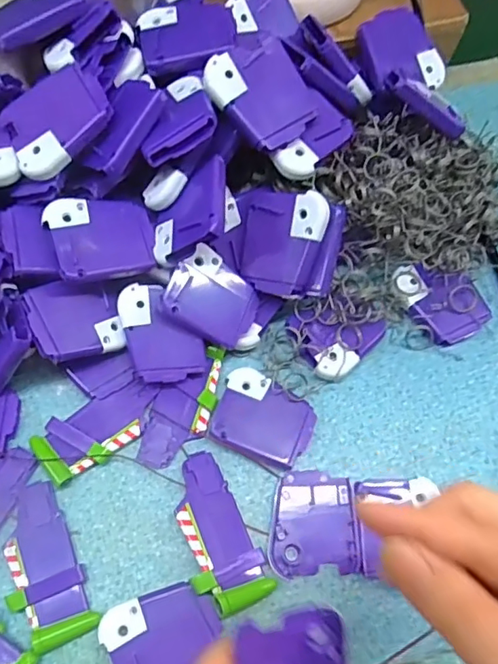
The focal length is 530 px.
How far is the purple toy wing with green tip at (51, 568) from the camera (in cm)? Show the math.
Endpoints: (22, 490), (79, 637)
Actual size: about 9.2 cm
Size in pixels = sqrt((79 - 22)^2 + (637 - 490)^2) = 158 px
Depth = focal length * actual size / size in pixels = 530 * 9.2 / 158 = 30.9 cm
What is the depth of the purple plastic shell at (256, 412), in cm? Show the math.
Endpoints: (220, 397), (310, 441)
Actual size: about 6.4 cm
Size in pixels = sqrt((310 - 220)^2 + (441 - 397)^2) = 100 px
Depth = focal length * actual size / size in pixels = 530 * 6.4 / 100 = 33.9 cm
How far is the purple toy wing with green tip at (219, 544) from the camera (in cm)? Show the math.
Endpoints: (186, 459), (258, 602)
Actual size: about 9.5 cm
Size in pixels = sqrt((258 - 186)^2 + (602 - 459)^2) = 160 px
Depth = focal length * actual size / size in pixels = 530 * 9.5 / 160 = 31.5 cm
